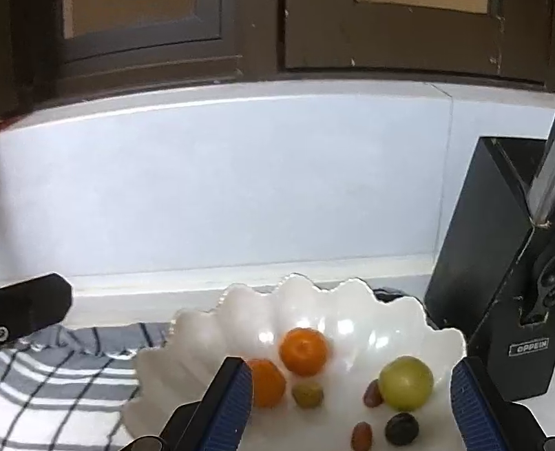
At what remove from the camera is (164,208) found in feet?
1.47

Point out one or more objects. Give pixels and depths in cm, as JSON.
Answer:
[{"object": "small olive-coloured fruit", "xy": [307, 396], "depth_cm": 34.7}, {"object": "checked cloth", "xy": [23, 396], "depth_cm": 37.9}, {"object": "green grape", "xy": [405, 382], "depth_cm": 31.6}, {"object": "black knife block", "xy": [512, 273], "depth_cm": 26.9}]

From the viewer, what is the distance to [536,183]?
0.23 metres

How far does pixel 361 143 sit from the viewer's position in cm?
42.1

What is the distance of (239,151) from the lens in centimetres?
42.2

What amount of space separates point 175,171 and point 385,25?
277 mm

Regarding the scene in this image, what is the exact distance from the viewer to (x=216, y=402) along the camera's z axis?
96mm

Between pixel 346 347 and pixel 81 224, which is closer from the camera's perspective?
pixel 346 347

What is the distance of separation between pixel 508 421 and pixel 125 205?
43.2cm

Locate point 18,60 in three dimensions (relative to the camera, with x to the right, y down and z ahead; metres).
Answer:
(-0.320, -0.197, 0.415)

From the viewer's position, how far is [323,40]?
0.43 meters

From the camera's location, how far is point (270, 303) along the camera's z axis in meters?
0.42

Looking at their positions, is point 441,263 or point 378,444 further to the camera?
point 441,263

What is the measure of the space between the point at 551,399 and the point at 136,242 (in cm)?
46.9

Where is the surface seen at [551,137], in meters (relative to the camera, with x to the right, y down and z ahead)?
(0.160, -0.056, 0.211)

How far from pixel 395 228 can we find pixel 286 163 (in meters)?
0.14

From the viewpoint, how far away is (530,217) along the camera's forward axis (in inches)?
9.60

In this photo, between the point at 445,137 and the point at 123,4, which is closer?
the point at 445,137
